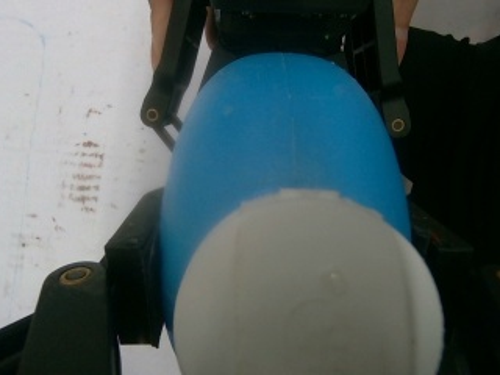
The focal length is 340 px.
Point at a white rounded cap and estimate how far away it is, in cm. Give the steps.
Pixel: (307, 294)
Edges: (183, 282), (432, 282)
Size in the image = 432 - 183 = 249 px
True size ~ 4.2 cm
Depth = focal length * true size / size in the image = 340 * 4.2 / 249 = 5.7 cm
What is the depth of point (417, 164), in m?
0.45
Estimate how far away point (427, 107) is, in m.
0.42
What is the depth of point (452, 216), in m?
0.38
